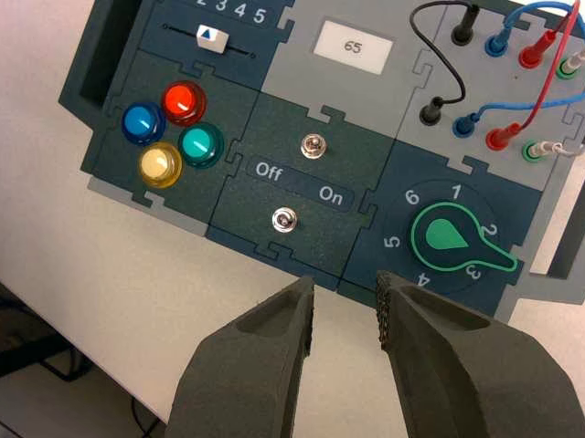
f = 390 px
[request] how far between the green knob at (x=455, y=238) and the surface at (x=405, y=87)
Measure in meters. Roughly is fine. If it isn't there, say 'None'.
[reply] Approx. 0.11 m.
